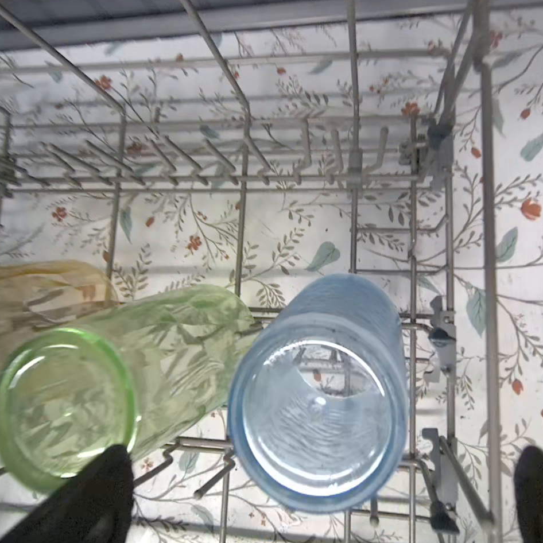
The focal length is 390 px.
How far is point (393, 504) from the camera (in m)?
0.29
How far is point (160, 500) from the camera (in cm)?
31.6
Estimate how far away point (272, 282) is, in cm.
33.2
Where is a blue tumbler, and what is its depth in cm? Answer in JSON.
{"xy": [318, 394], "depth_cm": 14.2}
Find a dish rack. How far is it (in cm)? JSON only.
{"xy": [227, 162], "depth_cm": 34.8}
